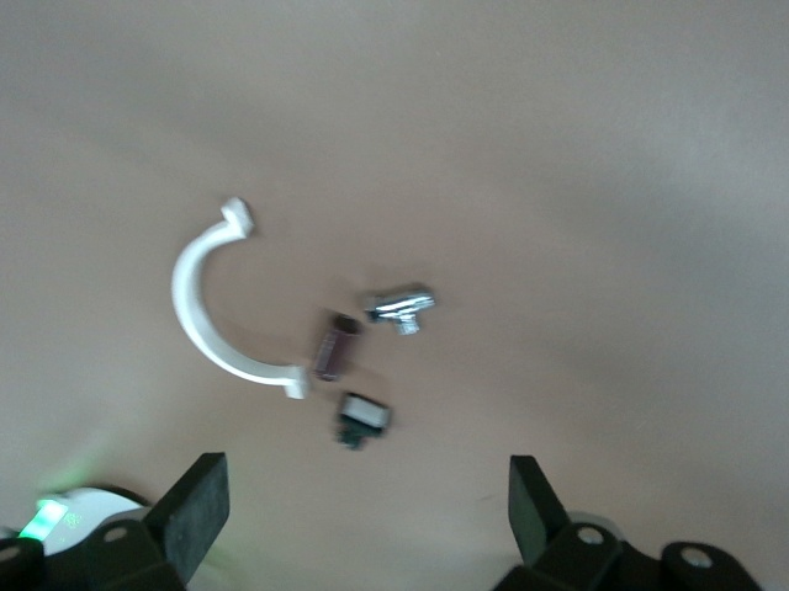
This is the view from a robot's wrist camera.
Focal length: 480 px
The end effector points straight at the white curved clip located at (199,309) after shifting 7.3 inches to the left and 1.1 inches up.
Measured along the approach axis, the fingertips are short of the white curved clip located at (199,309) by 12.0 inches.
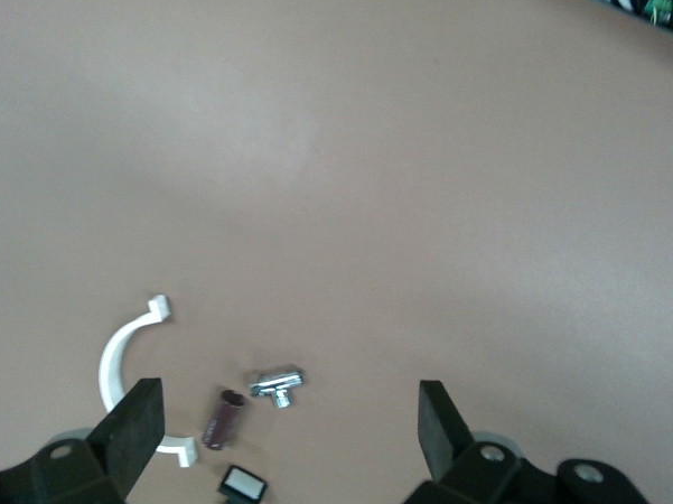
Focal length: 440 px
Measured along the approach axis, the fingertips are short of the white arc clip located at (112,361) by 13.3 inches.
